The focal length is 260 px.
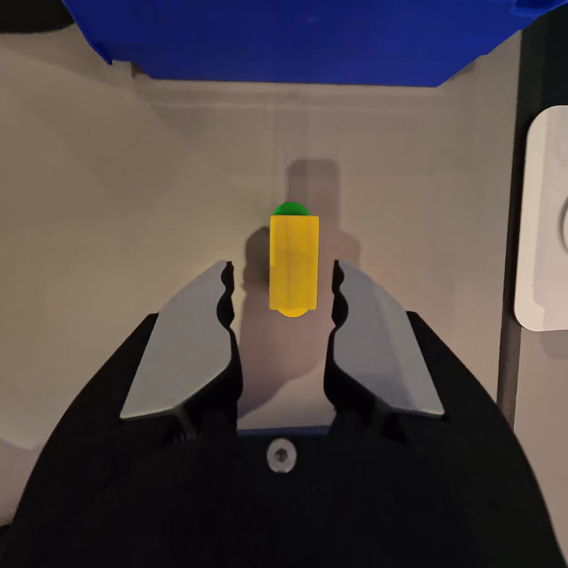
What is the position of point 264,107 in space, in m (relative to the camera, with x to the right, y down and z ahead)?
(-0.018, -0.162, 0.229)

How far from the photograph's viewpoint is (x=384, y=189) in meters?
0.248

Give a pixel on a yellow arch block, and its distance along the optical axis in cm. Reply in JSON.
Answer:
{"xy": [293, 262], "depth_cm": 16.2}

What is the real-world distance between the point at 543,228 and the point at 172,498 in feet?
1.212

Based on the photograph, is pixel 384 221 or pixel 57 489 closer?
pixel 57 489

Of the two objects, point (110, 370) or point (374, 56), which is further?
point (374, 56)

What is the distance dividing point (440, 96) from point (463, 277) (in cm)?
17.8

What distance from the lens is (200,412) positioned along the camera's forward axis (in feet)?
0.220

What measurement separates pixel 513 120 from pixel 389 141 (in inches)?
4.96

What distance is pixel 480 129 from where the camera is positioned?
244 mm

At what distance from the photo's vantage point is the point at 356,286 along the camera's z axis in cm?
10.7

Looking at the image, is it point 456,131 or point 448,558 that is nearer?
point 448,558

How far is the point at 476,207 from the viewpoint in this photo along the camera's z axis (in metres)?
0.256

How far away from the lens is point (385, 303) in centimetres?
9.7

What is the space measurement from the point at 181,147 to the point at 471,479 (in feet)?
0.903

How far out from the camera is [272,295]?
164mm

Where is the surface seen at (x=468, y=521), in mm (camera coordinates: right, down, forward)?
(30, 39, 43)

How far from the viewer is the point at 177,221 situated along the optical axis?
9.44 inches
